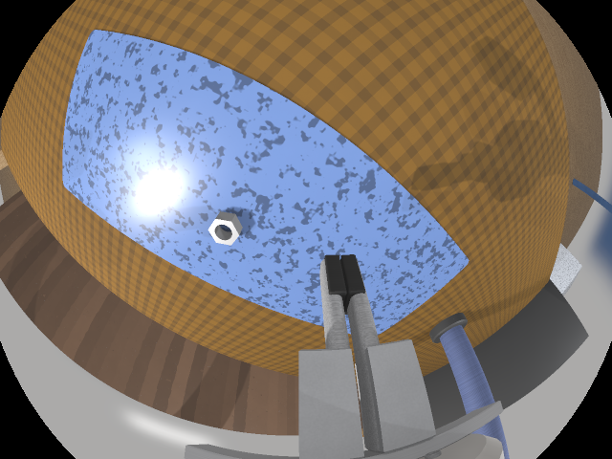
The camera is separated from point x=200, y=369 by 43 centimetres.
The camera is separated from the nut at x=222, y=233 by 18 centimetres.
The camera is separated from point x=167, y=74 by 10 centimetres.
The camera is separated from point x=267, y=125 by 13 centimetres.
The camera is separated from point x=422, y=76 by 11 centimetres.
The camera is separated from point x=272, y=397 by 50 centimetres.
